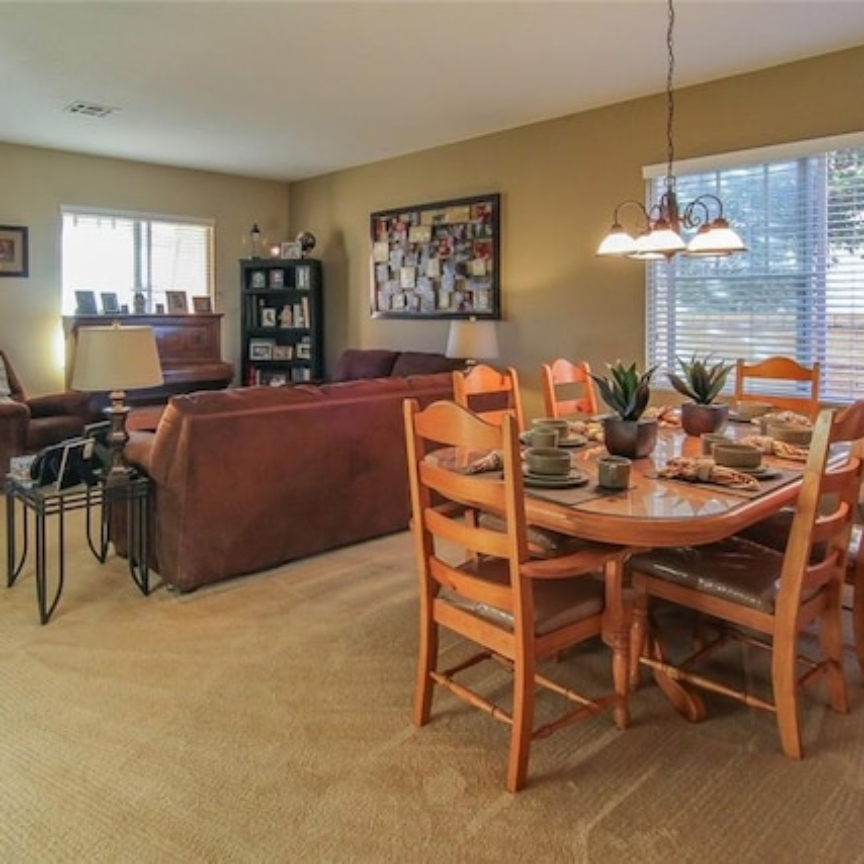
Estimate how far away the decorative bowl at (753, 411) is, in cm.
315.8
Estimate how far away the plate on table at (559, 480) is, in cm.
214.8
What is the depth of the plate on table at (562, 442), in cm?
269.6
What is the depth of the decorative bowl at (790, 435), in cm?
259.2
